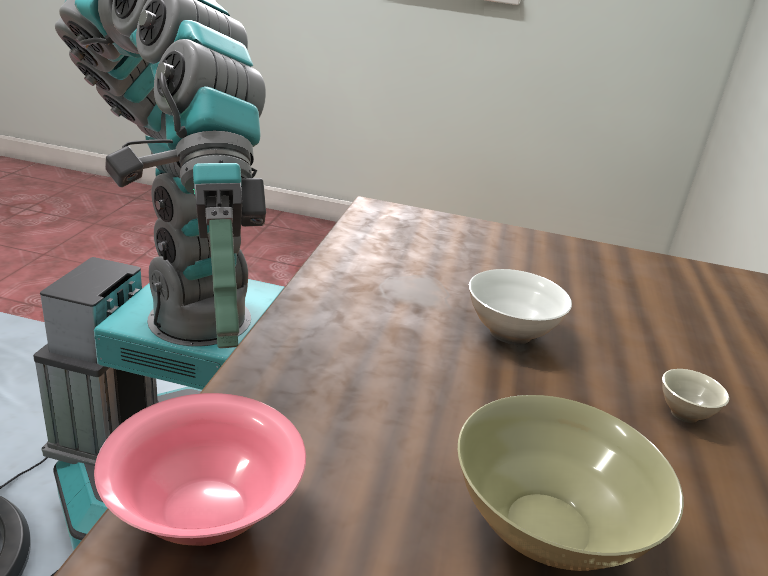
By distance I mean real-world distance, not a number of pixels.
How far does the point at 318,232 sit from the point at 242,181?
7.234 feet

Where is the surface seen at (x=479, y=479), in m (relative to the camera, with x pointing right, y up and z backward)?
(0.077, -0.155, -0.552)

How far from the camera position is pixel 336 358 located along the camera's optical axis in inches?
28.88

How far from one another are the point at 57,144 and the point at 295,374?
2.863 meters

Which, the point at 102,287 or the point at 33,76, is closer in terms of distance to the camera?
the point at 102,287

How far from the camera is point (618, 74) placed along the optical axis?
2.427m

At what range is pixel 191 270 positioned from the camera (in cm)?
112.9

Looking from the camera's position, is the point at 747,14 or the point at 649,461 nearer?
the point at 649,461

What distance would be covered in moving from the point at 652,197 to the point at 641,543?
2314 millimetres

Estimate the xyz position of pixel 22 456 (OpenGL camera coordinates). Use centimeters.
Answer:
(-82.3, -38.4, -155.2)

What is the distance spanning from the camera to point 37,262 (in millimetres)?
2339

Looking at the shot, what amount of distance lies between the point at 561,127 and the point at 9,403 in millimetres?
2018

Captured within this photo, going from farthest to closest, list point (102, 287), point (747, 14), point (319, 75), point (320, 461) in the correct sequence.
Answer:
point (319, 75), point (747, 14), point (102, 287), point (320, 461)

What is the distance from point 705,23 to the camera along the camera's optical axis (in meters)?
2.295

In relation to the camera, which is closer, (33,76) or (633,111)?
(633,111)

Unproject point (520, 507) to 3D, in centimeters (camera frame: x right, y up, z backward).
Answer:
(11.3, -18.2, -56.6)

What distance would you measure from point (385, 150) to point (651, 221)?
1076 millimetres

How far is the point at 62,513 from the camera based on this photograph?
1.425 meters

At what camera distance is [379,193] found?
9.314ft

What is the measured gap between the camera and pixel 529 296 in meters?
0.842

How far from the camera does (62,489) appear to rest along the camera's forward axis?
1.322 m

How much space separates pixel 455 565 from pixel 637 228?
2.379 meters

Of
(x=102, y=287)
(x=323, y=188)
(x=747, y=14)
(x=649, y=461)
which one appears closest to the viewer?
(x=649, y=461)
